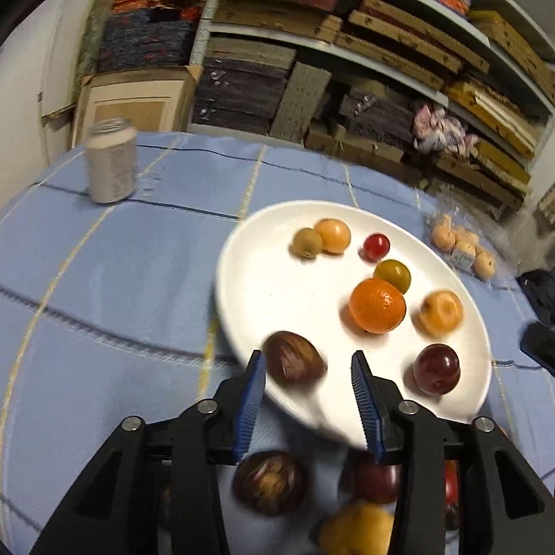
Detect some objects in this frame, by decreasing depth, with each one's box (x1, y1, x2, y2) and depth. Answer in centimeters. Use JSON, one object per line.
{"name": "clear plastic fruit bag", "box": [426, 187, 518, 288], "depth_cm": 37.9}
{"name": "yellow fruit", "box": [455, 226, 480, 248], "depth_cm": 37.6}
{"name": "yellow fruit", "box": [431, 225, 456, 252], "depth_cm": 37.4}
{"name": "yellow fruit", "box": [455, 238, 476, 257], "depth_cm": 37.3}
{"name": "yellow fruit", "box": [473, 251, 496, 281], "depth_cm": 37.0}
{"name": "red cherry", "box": [362, 233, 390, 263], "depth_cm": 27.1}
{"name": "yellow fruit", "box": [314, 219, 351, 254], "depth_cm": 25.7}
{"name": "green olive fruit", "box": [290, 228, 323, 259], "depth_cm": 24.0}
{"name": "yellow fruit", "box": [373, 260, 411, 294], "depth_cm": 23.1}
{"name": "yellow fruit", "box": [419, 290, 464, 338], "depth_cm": 22.1}
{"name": "white plate", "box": [216, 201, 491, 448], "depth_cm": 20.6}
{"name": "small orange fruit", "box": [349, 278, 406, 334], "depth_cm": 19.4}
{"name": "white can", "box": [85, 118, 137, 204], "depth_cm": 18.4}
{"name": "dark brown fruit", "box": [413, 343, 460, 395], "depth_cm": 17.1}
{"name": "dark brown fruit", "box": [263, 331, 327, 387], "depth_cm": 14.2}
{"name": "dark brown fruit", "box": [352, 453, 400, 505], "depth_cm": 11.4}
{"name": "dark brown fruit", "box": [232, 450, 307, 516], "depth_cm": 10.9}

